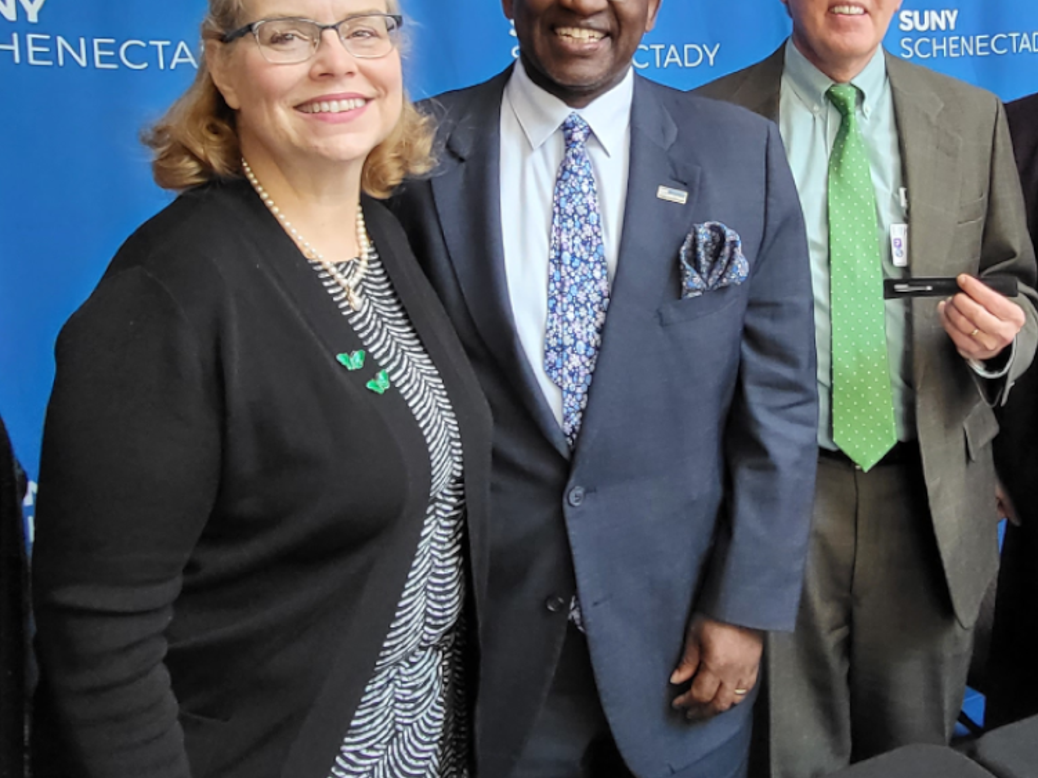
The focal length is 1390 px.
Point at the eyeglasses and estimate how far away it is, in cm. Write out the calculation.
Pixel: (313, 35)
Edge pixels: (221, 39), (400, 32)
Size in the image = sqrt((400 - 221)^2 + (39 - 32)^2) = 179 px
True size ≈ 13.4 cm
Depth = focal length * true size / size in the image = 1390 * 13.4 / 179 = 104.1 cm
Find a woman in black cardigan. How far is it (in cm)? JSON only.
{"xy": [256, 534], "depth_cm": 96.3}
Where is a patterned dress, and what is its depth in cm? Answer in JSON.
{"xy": [375, 751], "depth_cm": 101.9}
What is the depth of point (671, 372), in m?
1.269
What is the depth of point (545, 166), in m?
1.300
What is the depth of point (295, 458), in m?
0.952
